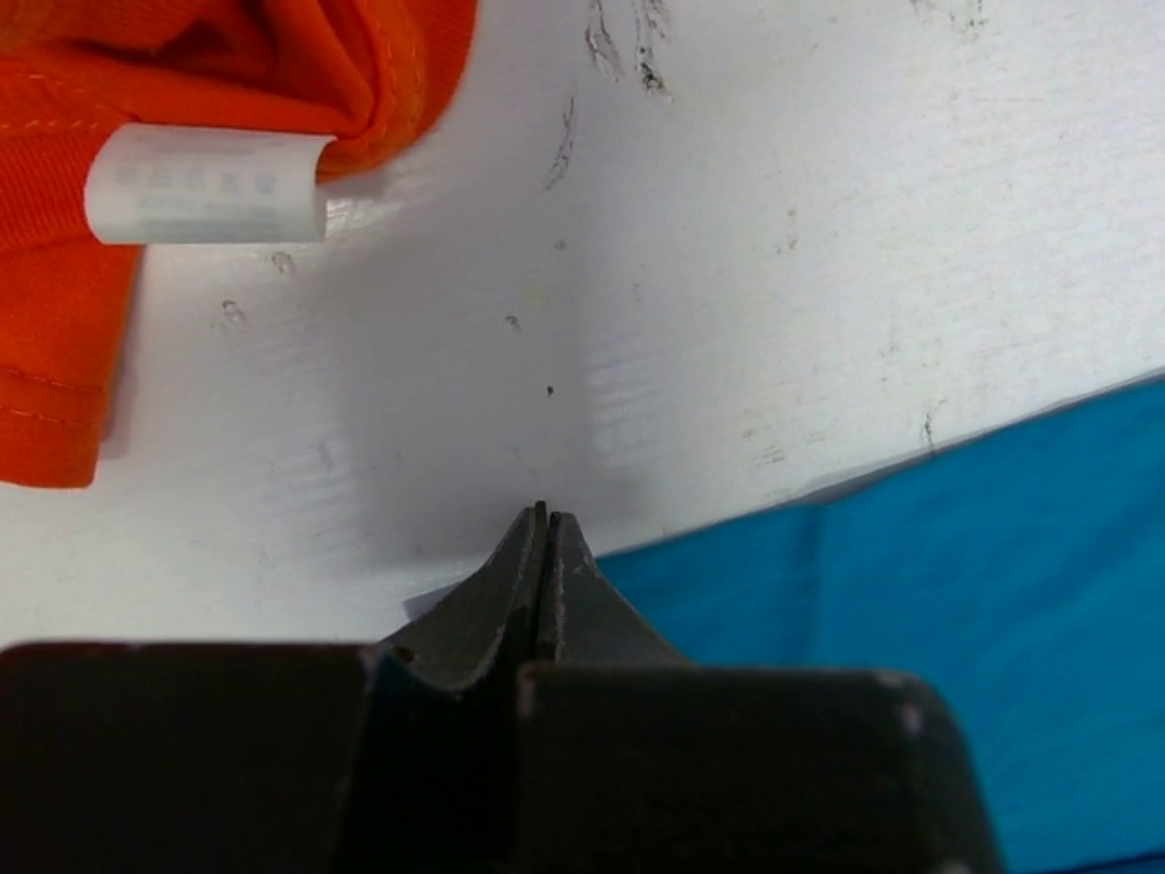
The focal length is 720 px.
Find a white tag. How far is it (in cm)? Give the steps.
Pixel: (164, 182)
Edges: (86, 183), (315, 183)
Size in the image = 315 - 86 = 229 px
Actual size: about 2.6 cm
Depth = focal length * actual size / size in the image = 720 * 2.6 / 229 = 8.2 cm
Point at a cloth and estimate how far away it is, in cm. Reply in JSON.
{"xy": [361, 71], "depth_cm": 9.1}
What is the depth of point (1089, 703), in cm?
20.6
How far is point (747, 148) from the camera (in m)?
0.13
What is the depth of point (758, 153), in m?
0.13
